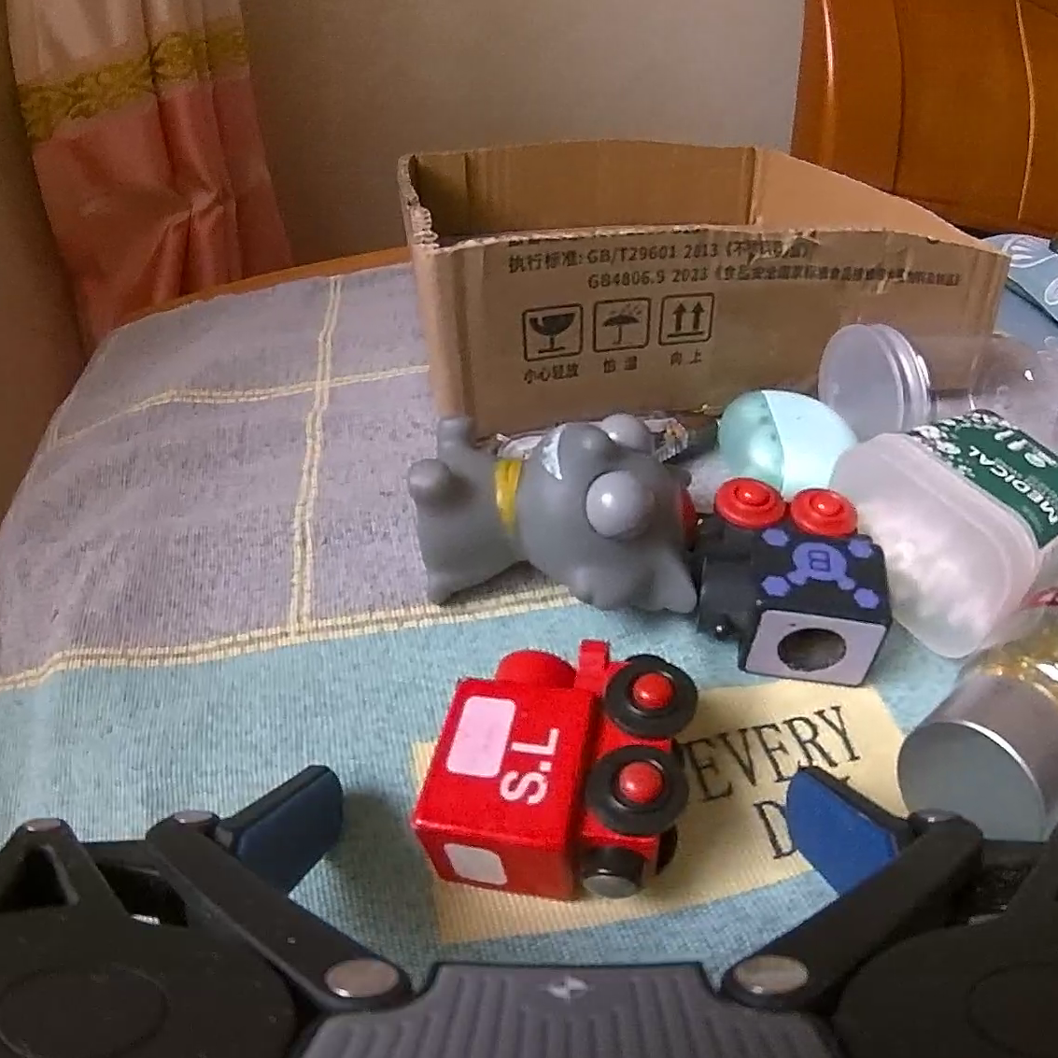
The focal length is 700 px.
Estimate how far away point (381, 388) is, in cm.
27.9
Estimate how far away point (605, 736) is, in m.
0.136
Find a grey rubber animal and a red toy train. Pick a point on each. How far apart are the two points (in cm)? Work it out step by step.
Grey rubber animal: at (592, 510), depth ≈ 16.2 cm
Red toy train: at (556, 788), depth ≈ 12.4 cm
Difference in the image plane ≈ 5.6 cm
Depth difference = 16.2 - 12.4 = 3.8 cm
Total distance = √(difference in the image plane² + depth difference²) = √(5.6² + 3.8²) = 6.8 cm
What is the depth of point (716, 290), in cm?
22.0
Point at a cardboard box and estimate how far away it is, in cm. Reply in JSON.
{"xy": [586, 278], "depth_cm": 20.6}
